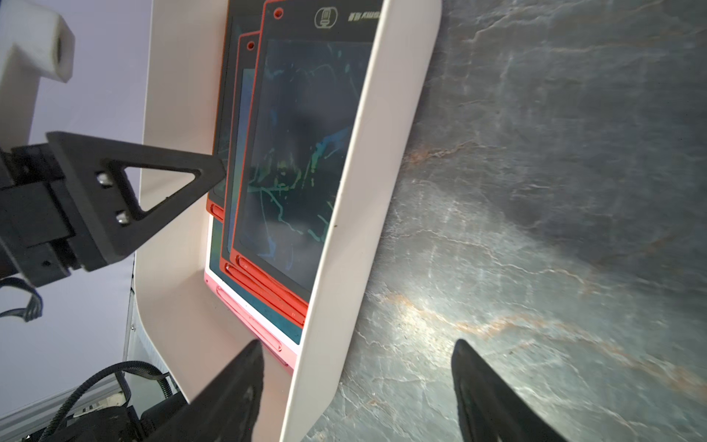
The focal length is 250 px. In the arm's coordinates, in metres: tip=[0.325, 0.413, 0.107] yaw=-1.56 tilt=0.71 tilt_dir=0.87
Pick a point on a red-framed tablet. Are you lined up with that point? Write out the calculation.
Red-framed tablet: at (315, 45)
Spot straight below the gripper: (430, 291)
Error right in the image ≈ -0.076 m
Error up in the image ≈ 0.165 m
Image right, in the arm's axes = (cos(yaw), sin(yaw)) = (cos(-1.56), sin(-1.56)) = (0.011, -1.000)
Image up, in the arm's axes = (-sin(yaw), cos(yaw)) = (1.000, 0.011)
Move = error right × image right + error up × image up = -0.076 × (0.011, -1.000) + 0.165 × (1.000, 0.011) = (0.164, 0.078) m
Goal = tip + move = (0.325, 0.413) + (0.164, 0.078) = (0.489, 0.491) m
Distance to move = √(0.164² + 0.078²) = 0.182 m
Lined up (within 0.02 m)? 0.182 ≥ 0.02, so no
